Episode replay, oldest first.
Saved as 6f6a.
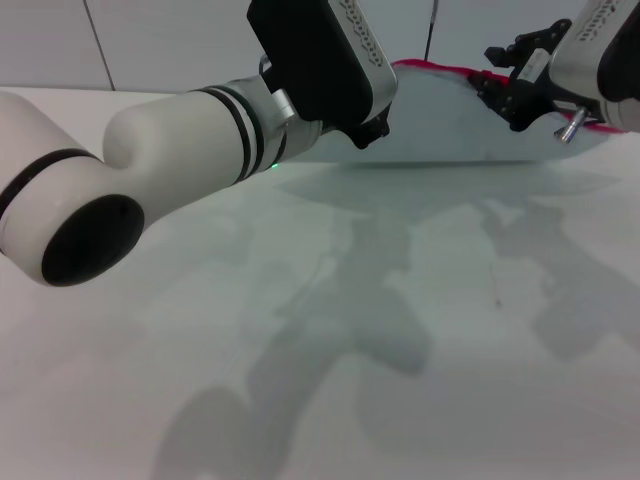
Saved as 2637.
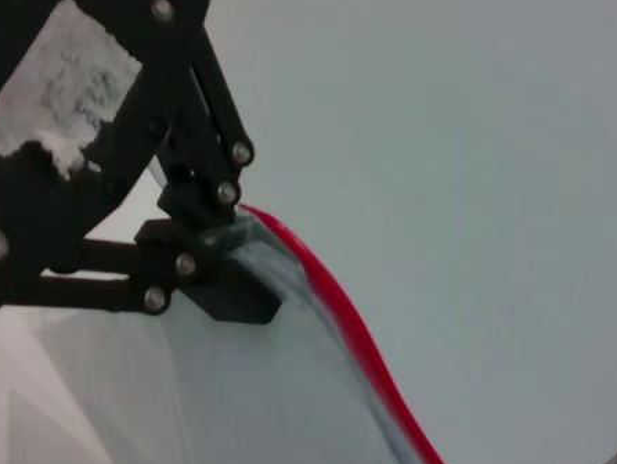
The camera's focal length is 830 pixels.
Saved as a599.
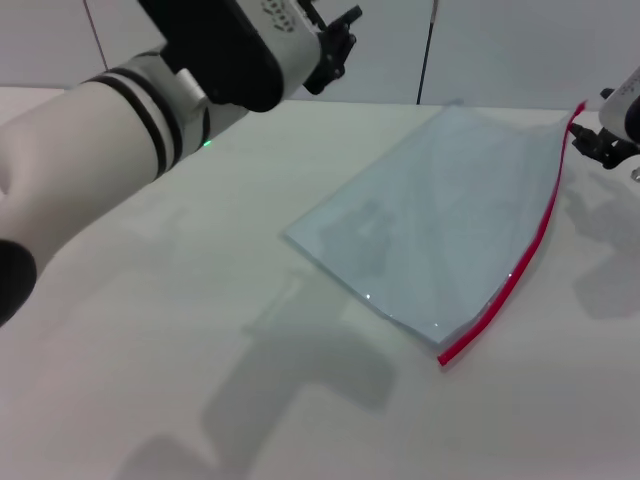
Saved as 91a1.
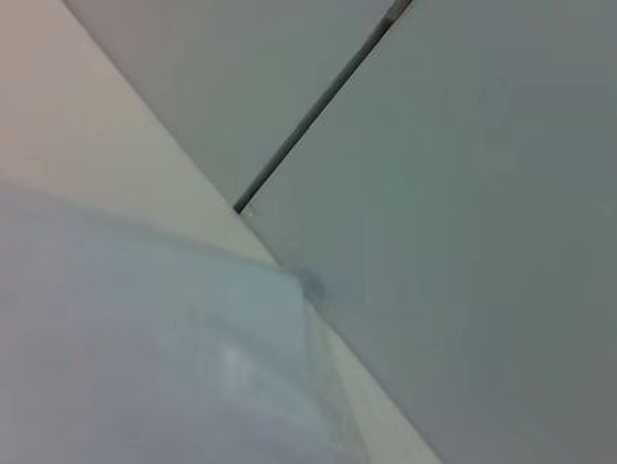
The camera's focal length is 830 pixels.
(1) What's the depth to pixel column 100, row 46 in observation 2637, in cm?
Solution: Approx. 12.7 cm.
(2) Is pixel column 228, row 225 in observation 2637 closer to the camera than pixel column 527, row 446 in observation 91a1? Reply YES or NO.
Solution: YES.
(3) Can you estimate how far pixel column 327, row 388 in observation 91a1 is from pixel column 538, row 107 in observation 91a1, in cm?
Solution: Approx. 17.1 cm.
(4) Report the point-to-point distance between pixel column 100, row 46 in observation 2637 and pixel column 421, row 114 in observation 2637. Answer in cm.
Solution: Approx. 24.8 cm.
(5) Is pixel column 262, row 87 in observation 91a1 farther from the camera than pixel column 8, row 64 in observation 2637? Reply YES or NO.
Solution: YES.
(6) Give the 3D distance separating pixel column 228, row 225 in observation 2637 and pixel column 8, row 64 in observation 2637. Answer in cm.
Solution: Approx. 4.4 cm.
